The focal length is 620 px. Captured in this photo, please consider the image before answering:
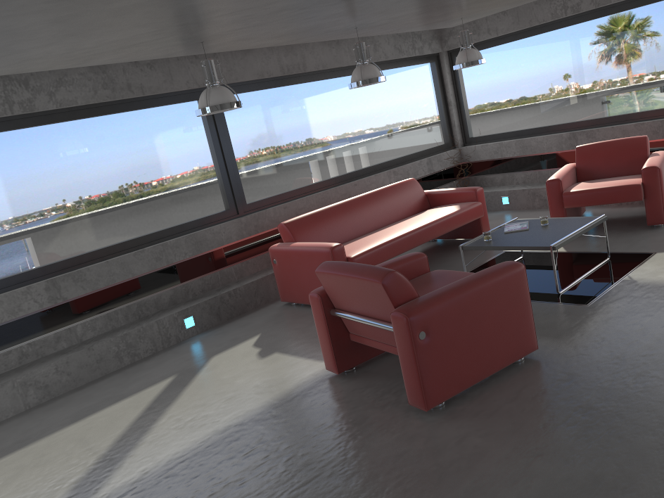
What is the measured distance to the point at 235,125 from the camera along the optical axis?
287 inches

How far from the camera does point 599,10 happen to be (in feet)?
25.9

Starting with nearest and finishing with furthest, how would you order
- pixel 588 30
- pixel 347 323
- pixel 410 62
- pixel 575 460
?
pixel 575 460, pixel 347 323, pixel 588 30, pixel 410 62

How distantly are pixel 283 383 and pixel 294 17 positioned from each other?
2821 mm

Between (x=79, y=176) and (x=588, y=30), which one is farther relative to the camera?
(x=588, y=30)

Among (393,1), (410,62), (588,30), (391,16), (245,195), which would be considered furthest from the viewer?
(410,62)

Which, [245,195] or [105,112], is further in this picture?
[245,195]

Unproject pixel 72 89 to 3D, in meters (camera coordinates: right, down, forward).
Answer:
(-2.45, -1.50, 5.92)

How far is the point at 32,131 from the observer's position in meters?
5.83

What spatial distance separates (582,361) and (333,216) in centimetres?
361

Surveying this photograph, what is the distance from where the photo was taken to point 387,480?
10.4ft

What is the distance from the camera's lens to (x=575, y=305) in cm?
492

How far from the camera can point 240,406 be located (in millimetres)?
4467

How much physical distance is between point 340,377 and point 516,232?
243 centimetres

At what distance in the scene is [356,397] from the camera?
13.7 ft

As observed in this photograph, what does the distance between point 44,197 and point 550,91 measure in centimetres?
665

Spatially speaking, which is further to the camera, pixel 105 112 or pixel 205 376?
pixel 105 112

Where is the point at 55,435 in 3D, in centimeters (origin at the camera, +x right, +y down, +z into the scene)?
(-207, 140, 469)

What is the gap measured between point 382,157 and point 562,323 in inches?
189

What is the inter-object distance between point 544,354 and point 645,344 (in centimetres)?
63

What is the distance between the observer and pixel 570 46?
27.3ft

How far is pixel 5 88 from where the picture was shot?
18.2ft

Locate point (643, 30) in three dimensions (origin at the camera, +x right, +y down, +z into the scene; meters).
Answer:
(3.83, -2.69, 7.63)
